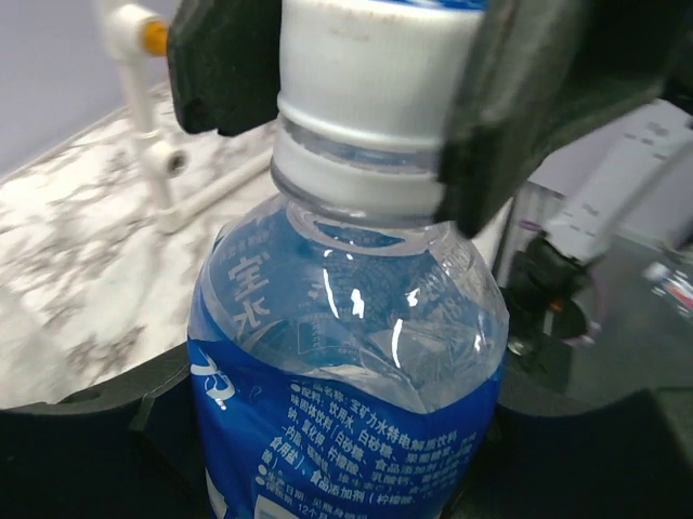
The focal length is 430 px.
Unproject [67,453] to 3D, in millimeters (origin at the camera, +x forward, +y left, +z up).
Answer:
(31, 21, -14)

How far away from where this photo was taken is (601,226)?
48.1 centimetres

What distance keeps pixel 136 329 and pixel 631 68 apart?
54.8 cm

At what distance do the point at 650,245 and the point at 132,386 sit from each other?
93.3 centimetres

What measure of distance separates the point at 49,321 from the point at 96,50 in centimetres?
47.4

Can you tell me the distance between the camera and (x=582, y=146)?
2.487 ft

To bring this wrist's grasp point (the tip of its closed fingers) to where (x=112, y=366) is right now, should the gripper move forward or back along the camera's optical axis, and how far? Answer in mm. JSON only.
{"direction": "forward", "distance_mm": 334}

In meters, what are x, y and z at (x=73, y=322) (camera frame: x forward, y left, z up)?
(0.506, 0.334, -0.070)

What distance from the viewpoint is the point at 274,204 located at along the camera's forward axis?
8.2 centimetres

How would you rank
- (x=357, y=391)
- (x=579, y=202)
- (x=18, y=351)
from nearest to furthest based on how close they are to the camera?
1. (x=357, y=391)
2. (x=18, y=351)
3. (x=579, y=202)

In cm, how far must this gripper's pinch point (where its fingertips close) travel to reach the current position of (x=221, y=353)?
8.0

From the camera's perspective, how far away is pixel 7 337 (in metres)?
0.329

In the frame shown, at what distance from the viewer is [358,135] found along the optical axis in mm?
58

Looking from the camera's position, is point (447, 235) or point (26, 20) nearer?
point (447, 235)

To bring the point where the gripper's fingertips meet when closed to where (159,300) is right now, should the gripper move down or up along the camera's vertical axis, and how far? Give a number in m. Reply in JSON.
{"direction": "down", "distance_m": 0.027}

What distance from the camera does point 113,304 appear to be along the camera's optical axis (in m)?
0.531

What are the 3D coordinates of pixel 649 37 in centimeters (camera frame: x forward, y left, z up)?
(8.5, -6.0, 4.6)

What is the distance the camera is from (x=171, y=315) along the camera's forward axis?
1.758 feet

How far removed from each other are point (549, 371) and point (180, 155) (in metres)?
0.557

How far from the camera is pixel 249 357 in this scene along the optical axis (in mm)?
68

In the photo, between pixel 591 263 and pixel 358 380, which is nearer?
pixel 358 380

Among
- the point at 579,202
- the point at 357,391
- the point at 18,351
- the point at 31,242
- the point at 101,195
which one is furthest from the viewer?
the point at 101,195

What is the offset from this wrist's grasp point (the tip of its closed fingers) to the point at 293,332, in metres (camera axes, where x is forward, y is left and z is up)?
(-0.082, 0.002, 0.008)

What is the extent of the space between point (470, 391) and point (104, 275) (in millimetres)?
594

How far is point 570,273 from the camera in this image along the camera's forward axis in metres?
0.531
